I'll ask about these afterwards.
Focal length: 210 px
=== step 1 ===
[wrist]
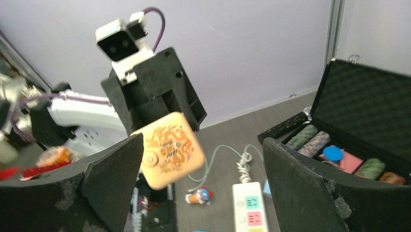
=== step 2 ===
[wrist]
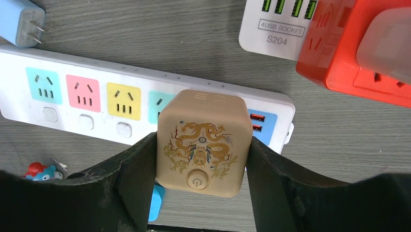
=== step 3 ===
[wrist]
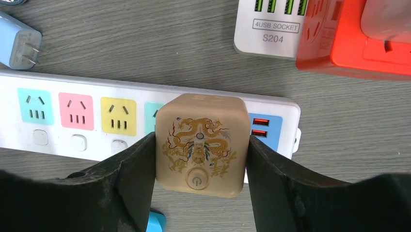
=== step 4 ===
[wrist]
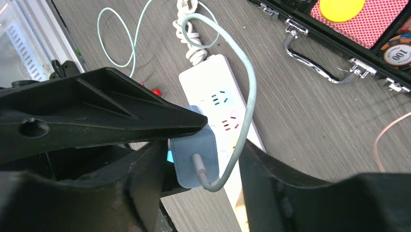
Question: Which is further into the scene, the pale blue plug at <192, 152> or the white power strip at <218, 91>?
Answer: the white power strip

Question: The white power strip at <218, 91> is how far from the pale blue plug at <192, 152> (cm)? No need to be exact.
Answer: 20 centimetres

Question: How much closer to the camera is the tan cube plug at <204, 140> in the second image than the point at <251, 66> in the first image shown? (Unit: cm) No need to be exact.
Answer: 68 centimetres

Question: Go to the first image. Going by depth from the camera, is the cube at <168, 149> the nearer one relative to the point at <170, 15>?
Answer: yes

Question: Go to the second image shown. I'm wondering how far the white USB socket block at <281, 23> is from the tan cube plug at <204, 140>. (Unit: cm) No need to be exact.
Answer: 11 centimetres

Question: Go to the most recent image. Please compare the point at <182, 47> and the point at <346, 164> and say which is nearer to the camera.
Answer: the point at <346, 164>

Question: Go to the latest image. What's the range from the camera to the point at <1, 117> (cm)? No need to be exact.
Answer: 9 centimetres

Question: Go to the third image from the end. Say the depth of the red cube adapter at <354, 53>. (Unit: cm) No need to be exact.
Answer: 10 centimetres

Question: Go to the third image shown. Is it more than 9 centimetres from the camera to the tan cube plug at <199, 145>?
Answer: yes

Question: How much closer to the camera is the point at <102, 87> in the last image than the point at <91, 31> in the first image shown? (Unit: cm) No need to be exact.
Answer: 48 centimetres

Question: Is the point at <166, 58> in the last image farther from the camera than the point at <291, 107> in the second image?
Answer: yes

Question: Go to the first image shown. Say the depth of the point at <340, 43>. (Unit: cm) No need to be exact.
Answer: 77 centimetres

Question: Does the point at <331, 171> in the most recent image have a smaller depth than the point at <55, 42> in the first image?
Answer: yes

